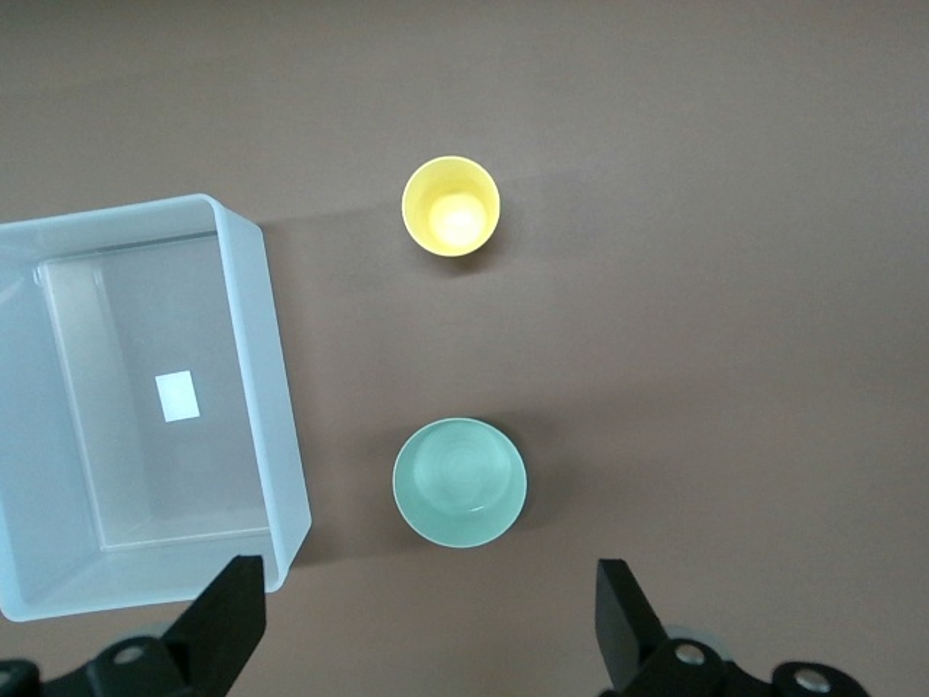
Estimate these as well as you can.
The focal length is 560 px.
jaw tip to the bowl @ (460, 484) distance: 385 millimeters
jaw tips to the cup forward along the gripper's axis: 360 millimeters
wrist image vertical delta from the tool axis to the cup: up: 164 millimeters
